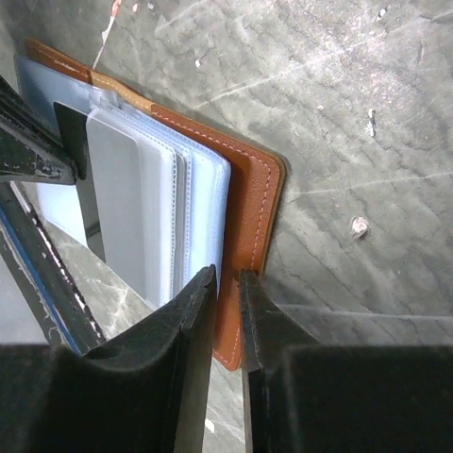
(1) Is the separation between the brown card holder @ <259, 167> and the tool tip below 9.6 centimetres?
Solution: yep
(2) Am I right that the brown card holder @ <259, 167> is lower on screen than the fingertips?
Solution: nope
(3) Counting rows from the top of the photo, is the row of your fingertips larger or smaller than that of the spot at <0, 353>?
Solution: smaller
